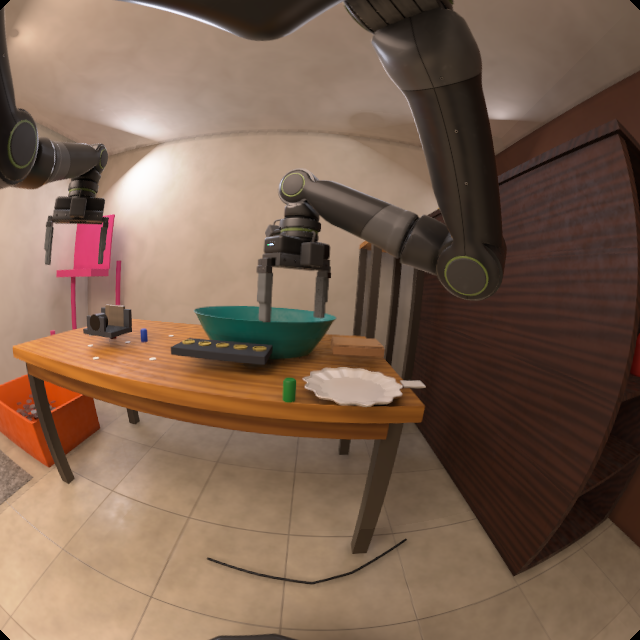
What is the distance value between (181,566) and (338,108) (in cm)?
291.0

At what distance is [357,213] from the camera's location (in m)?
0.357

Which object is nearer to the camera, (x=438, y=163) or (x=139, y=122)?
(x=438, y=163)

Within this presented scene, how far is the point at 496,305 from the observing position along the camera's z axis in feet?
3.535

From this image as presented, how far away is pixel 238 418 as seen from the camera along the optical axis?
66.2 cm

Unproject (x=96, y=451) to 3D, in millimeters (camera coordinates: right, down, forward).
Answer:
(-1345, 792, 1080)

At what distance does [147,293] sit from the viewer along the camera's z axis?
2.301 metres

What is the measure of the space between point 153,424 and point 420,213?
2811 mm

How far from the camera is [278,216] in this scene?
223.0 centimetres

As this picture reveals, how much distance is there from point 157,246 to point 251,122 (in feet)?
4.853

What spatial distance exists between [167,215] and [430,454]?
9.841 ft

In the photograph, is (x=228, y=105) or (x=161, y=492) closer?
(x=161, y=492)

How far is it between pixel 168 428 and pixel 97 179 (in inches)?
66.31

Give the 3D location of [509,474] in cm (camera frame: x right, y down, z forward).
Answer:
(79.1, 64.5, 79.2)

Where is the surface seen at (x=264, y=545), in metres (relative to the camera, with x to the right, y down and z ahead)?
(-0.224, 0.912, 0.801)

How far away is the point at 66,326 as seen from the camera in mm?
1961

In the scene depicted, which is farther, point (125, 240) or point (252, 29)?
point (125, 240)

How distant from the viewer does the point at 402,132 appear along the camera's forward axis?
76.03 inches

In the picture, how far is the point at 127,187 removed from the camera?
6.984 feet

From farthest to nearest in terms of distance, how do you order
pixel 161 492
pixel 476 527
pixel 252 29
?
1. pixel 161 492
2. pixel 476 527
3. pixel 252 29

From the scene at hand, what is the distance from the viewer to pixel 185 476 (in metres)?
1.132

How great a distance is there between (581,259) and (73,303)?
3.574 meters

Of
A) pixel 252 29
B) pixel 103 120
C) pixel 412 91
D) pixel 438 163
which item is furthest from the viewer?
pixel 103 120
